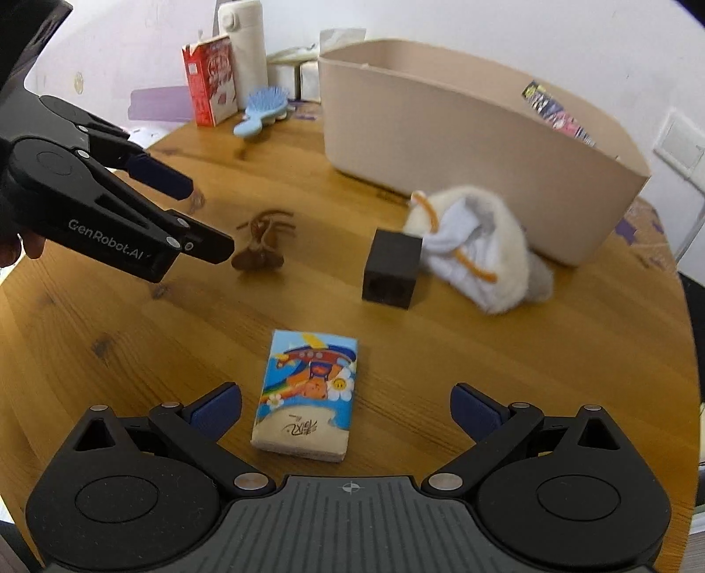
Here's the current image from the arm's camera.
Question: From where this photo was taken, how far away is the point at 391,123? I need it in millimeters.
Answer: 218 millimeters.

Question: the point at 131,238 or the point at 595,422 nearer to camera
Answer: The point at 595,422.

Question: What's the depth to the point at 494,344? I need it in millimeters.
Answer: 202 millimeters.

Question: Say the depth of the point at 322,377. I need it in millimeters.
Answer: 163 millimeters.

Question: As seen in the photo, which lies farther from the camera: the point at 489,221 or the point at 180,135?
Answer: The point at 180,135.

Question: Tell me how far it is between the point at 131,238 and the point at 322,377. I need it in millimeters.
Answer: 110 millimeters.

Question: distance from the point at 180,135 to the point at 489,221? I need it in millimeters.
Answer: 406 millimeters.

